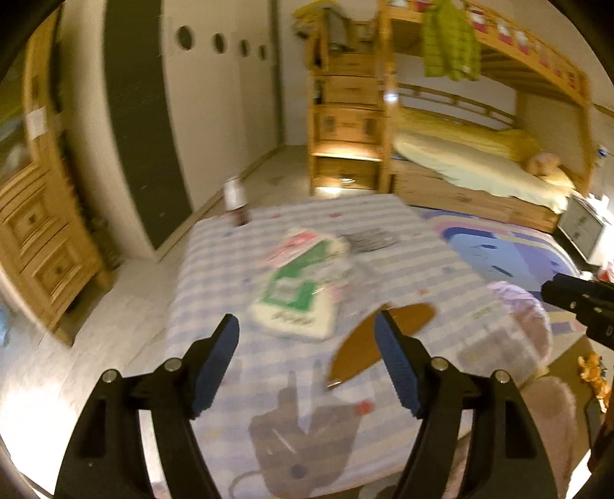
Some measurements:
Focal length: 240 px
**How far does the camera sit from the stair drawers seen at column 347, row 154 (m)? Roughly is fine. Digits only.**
1.32

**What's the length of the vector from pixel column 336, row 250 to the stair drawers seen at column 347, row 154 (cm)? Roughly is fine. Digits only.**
118

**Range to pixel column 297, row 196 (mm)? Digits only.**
1503

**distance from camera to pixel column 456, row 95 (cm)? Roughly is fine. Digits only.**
175

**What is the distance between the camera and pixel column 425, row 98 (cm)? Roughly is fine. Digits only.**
191

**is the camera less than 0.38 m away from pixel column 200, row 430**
Yes

